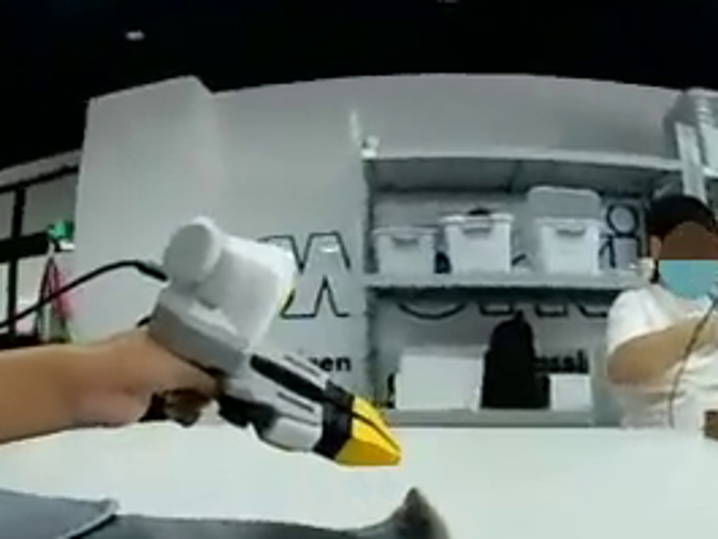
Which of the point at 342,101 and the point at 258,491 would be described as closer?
the point at 258,491

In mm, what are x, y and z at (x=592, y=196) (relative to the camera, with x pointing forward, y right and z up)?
(2431, 1041, 371)

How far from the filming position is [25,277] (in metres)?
3.823

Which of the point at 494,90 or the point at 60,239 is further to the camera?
the point at 60,239

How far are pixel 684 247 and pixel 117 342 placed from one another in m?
1.521

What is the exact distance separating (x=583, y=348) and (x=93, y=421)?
2.976 meters

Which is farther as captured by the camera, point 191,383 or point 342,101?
point 342,101

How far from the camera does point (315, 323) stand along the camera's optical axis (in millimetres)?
3080

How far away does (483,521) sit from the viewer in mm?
422

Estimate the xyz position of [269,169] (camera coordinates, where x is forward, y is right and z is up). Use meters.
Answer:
(3.255, -0.506, 0.593)

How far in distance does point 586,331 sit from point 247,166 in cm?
211.2

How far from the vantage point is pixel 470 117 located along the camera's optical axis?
322.4cm

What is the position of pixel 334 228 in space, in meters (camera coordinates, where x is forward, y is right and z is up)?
(3.167, -0.132, 0.228)

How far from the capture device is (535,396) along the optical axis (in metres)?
2.528

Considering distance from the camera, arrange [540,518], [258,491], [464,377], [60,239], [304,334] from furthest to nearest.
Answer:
[60,239], [304,334], [464,377], [258,491], [540,518]

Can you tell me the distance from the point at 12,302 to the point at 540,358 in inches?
145.82

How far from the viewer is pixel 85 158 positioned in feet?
10.341

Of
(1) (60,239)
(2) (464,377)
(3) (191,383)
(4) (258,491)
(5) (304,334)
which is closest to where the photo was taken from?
(3) (191,383)

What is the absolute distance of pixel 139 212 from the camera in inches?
121.23

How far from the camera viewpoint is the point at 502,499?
1.629 ft

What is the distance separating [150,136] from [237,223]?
29.90 inches

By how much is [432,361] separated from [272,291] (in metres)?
2.312

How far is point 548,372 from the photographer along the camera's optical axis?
2.645m
